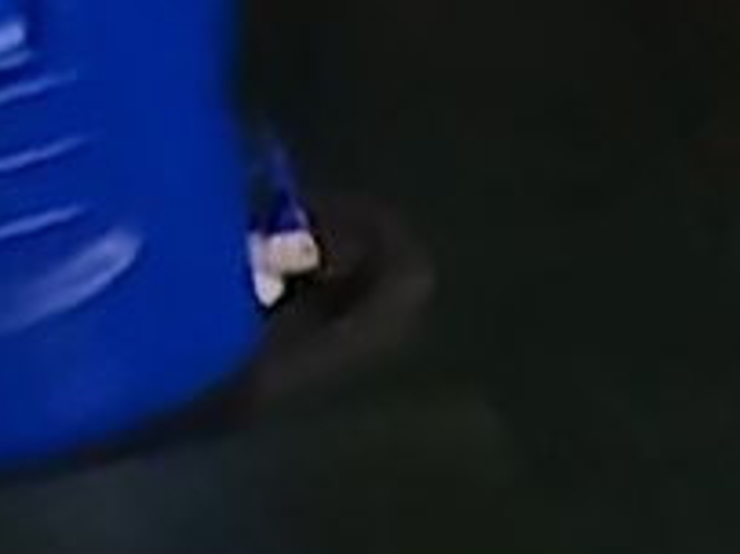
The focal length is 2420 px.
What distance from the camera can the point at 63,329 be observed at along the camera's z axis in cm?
123.3

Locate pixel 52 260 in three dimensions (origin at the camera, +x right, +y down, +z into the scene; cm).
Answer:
(-15.7, -0.8, 121.1)

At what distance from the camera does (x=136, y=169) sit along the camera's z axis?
1.25m

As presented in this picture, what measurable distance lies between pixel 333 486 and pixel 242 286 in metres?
0.36

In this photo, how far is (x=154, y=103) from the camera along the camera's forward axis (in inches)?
49.99

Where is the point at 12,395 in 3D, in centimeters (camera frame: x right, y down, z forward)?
(-17.8, 5.9, 122.0)

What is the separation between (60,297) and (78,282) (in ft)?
0.04

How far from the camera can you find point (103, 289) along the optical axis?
124.2 centimetres

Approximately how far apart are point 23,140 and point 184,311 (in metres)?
0.17

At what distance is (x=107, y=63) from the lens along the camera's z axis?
1.23 metres

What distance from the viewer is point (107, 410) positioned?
4.284 feet

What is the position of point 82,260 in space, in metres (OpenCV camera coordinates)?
(-0.144, -0.008, 1.219)

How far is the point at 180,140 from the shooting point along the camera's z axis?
129.3cm

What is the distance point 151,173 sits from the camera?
1269mm

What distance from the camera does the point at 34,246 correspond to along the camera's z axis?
1206 mm
